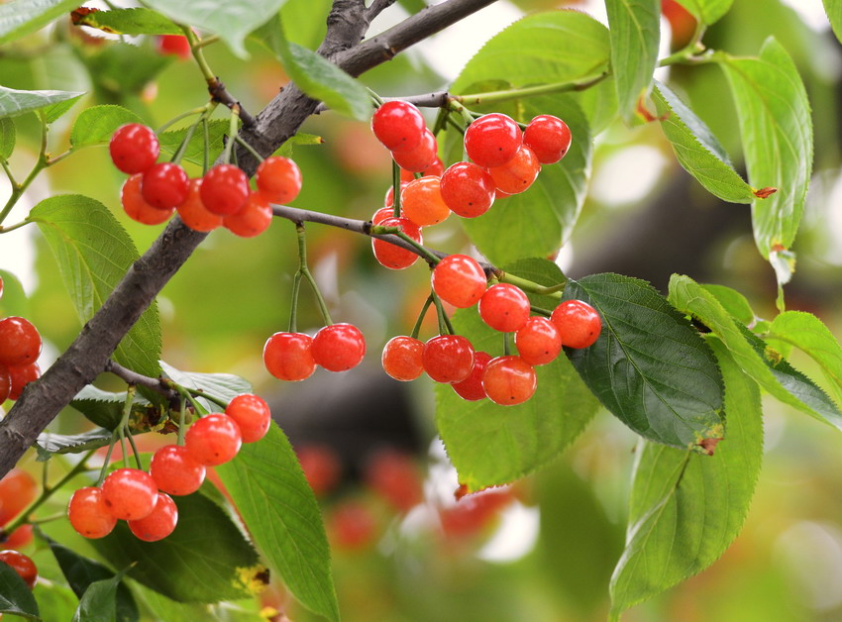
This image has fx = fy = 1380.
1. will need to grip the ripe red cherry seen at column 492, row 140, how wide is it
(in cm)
1.4 cm
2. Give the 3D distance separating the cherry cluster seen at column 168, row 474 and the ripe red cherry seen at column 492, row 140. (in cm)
11.4 cm
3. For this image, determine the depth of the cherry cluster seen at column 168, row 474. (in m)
0.338 m
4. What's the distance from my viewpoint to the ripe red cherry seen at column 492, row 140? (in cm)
33.4 cm
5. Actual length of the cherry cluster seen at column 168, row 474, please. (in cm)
5.5 cm
